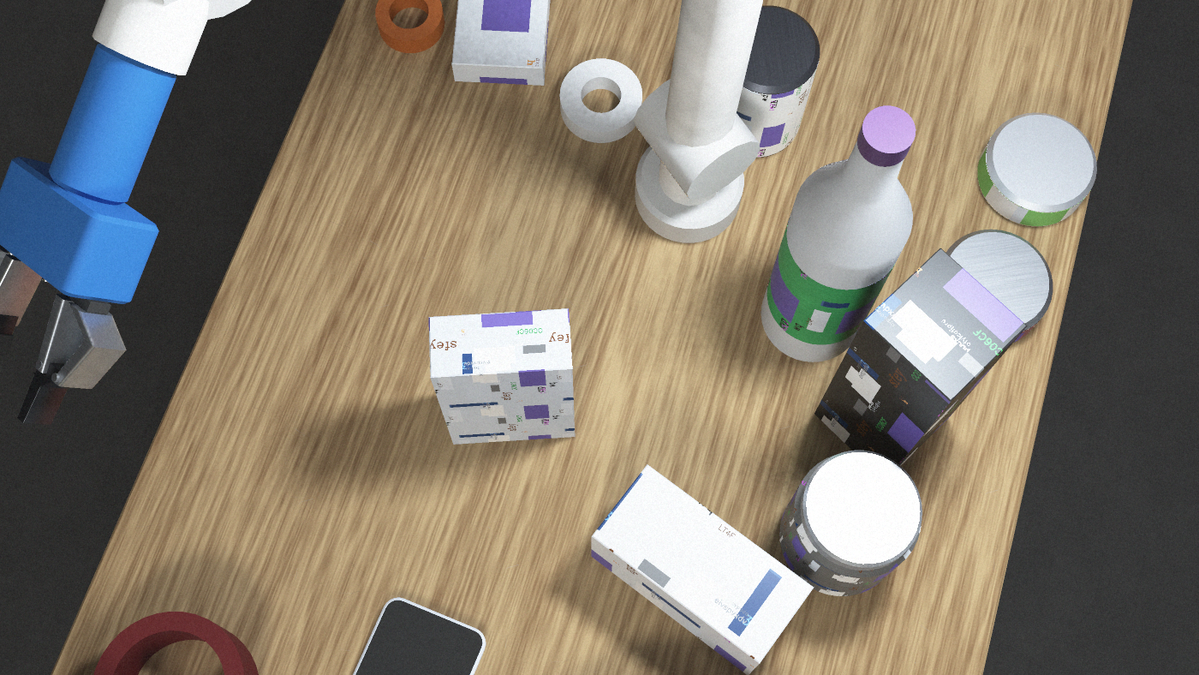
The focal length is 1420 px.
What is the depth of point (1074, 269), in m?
1.845
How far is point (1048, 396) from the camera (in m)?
1.788
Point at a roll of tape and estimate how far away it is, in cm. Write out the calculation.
Pixel: (411, 36)
Edge pixels: (378, 26), (444, 26)
Apparent span = 444 − 378 = 66 px
True span ≈ 5.3 cm
Distance = focal length × true span / apparent span = 1420 × 5.3 / 66 = 114.0 cm
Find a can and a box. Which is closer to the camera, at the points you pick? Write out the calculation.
Can: at (1036, 170), depth ≈ 108.8 cm
Box: at (916, 360), depth ≈ 85.9 cm
Compare the depths: 85.9 < 108.8
Closer: box
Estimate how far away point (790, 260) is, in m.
0.945
